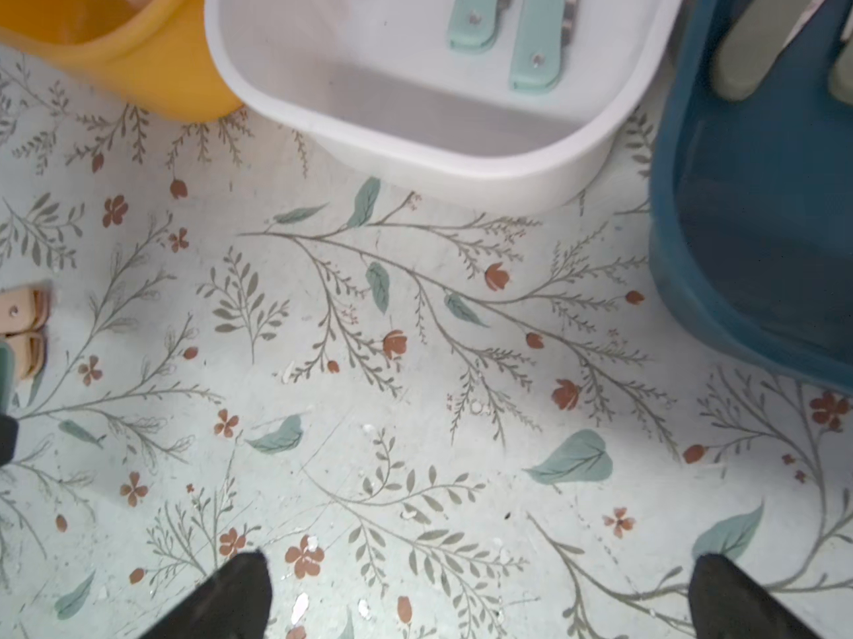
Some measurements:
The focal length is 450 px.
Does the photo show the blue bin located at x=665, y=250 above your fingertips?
yes
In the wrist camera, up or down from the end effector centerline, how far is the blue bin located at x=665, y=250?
5.2 centimeters up
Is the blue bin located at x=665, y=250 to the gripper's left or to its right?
right
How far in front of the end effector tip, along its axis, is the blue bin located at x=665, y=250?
approximately 5.4 centimeters
